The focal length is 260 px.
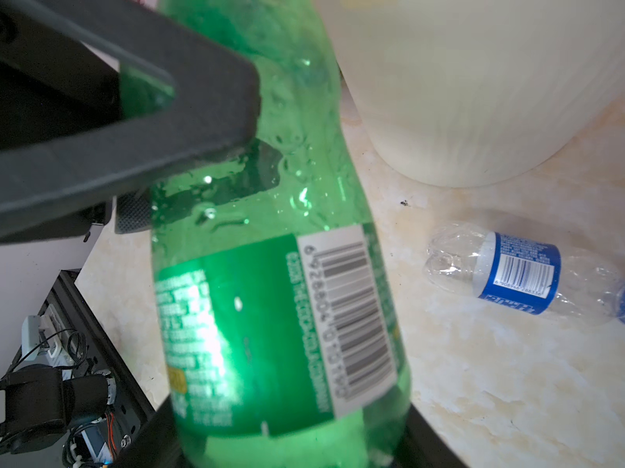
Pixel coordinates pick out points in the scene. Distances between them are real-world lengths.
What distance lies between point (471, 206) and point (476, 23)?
0.702 feet

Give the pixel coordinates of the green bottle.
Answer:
[278,303]

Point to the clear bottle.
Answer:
(518, 279)

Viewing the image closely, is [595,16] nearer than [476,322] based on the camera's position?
Yes

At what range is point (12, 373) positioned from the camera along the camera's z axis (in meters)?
0.285

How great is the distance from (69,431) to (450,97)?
658 mm

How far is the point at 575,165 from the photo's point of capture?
0.277 meters

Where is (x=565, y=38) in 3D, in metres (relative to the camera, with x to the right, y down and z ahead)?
(0.109, -0.080, 0.123)

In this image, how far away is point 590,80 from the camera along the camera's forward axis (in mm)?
156

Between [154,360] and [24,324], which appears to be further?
[24,324]

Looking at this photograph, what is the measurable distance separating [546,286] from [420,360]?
124mm

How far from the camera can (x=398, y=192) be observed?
32.6 cm

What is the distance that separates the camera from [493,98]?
163 millimetres

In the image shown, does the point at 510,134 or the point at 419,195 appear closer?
the point at 510,134

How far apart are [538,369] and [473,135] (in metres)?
0.199

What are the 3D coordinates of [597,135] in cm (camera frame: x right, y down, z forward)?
(26.8, -8.8, 27.6)

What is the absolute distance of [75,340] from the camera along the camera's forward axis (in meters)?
0.464

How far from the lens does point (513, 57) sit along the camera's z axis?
132mm

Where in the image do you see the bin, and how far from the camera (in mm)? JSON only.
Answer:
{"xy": [469, 101], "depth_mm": 168}

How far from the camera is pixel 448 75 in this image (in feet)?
0.488
